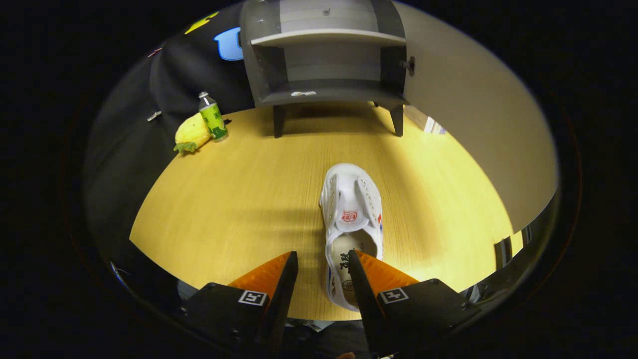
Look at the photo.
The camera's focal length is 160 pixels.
- The green-labelled bottle at [213, 117] and the wooden table at [239, 199]: which of them is farther from the lens?
= green-labelled bottle
- What's the z-distance of the spot at [217, 171] from the camera in m? Leave out the unit.
= 0.349
- How far is the yellow pineapple plush at [192, 133] from where the picture was taken in m? Leave out the unit.
= 0.371
- What's the depth of the grey shoe cabinet at [328, 65] in this frame in m? Leave out the unit.
= 0.416
- Can you tell how far the spot at [440, 89] is from the camera in m? Leave out the unit.
= 0.152
- Give an estimate of the distance between the yellow pineapple plush at [192, 133] and the grey shoe cabinet at [328, 65]. In m, please. Leave out the unit.
= 0.528
- Camera-to-spot at [267, 73] range in m? Leave out the unit.
= 0.308
